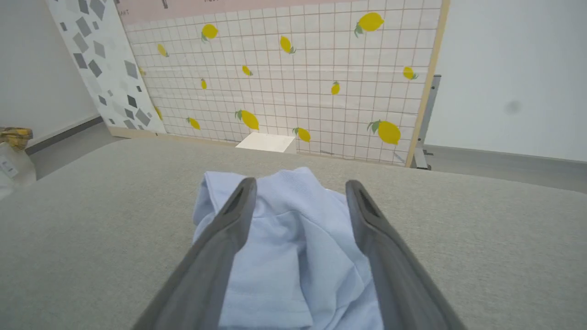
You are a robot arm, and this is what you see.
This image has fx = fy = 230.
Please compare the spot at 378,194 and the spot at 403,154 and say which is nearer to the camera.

spot at 378,194

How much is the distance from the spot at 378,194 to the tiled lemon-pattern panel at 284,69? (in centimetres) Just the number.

64.7

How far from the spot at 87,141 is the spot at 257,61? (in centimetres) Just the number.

135.6

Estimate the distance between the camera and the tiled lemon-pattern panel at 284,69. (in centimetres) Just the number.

80.8

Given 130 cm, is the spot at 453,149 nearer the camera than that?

yes

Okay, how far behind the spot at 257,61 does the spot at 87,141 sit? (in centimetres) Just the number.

58.3

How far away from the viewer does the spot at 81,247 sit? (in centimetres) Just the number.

26.3

